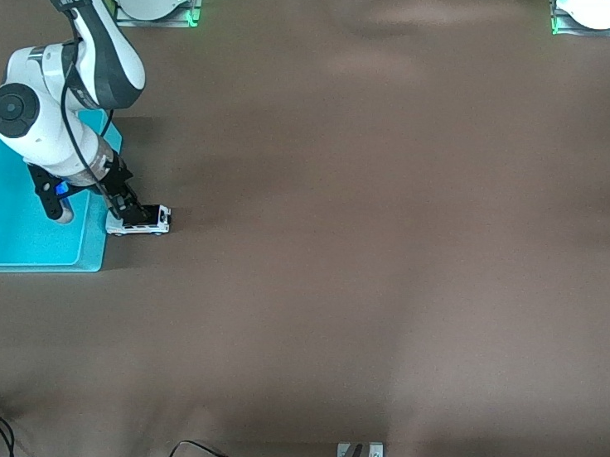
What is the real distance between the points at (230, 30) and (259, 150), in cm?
31.5
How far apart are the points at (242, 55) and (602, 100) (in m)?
0.81
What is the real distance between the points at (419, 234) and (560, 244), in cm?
28.2
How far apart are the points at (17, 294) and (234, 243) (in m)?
0.42
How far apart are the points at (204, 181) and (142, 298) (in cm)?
26.1
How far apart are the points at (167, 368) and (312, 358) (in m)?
0.27
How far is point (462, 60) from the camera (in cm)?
121.5
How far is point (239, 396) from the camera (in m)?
0.99
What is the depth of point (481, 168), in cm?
113.6
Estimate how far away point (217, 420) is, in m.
0.97
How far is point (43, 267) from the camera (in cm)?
106.1
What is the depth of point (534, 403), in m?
0.99
